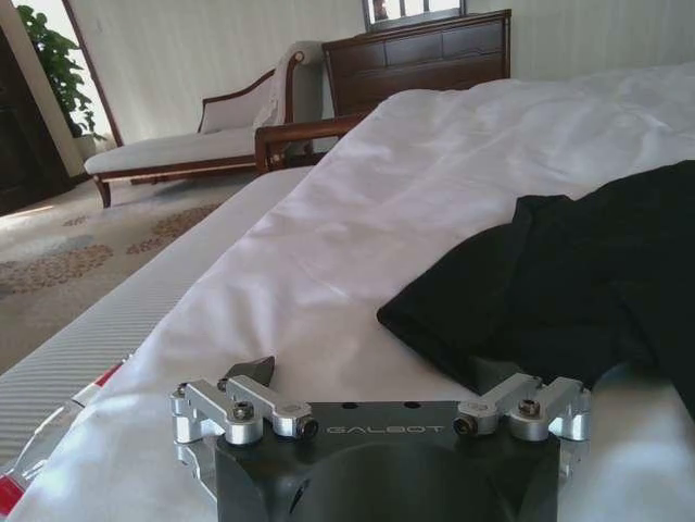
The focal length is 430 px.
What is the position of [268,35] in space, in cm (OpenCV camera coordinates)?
(-61.8, -176.5, 323.9)

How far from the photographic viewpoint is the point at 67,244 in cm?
265.7

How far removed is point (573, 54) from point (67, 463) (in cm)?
357.8

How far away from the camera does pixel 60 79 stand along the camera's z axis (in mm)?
4316

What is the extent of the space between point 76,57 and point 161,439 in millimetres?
5221

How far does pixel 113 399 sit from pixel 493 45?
2956 millimetres

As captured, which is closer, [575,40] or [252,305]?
[252,305]

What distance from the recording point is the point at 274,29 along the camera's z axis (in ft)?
10.553

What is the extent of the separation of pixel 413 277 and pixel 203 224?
95.7 cm

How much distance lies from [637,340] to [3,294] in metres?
2.629

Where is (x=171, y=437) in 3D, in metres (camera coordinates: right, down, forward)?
(-0.071, 0.068, 0.169)

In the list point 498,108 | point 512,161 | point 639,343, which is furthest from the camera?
point 498,108

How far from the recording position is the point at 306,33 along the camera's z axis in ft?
10.446

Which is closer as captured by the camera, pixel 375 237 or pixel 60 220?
pixel 375 237

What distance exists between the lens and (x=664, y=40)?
9.210ft

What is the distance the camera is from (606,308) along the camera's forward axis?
23.2 centimetres

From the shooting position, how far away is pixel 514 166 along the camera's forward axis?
507 mm

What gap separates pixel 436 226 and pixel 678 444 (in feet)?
0.775

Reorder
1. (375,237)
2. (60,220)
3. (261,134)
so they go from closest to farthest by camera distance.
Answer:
(375,237) < (261,134) < (60,220)

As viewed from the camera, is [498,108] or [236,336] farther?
[498,108]

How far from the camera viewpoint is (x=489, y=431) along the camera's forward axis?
0.120m

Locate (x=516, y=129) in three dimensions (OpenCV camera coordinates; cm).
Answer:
(27.0, -22.3, 69.2)

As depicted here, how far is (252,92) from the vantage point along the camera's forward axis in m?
3.349
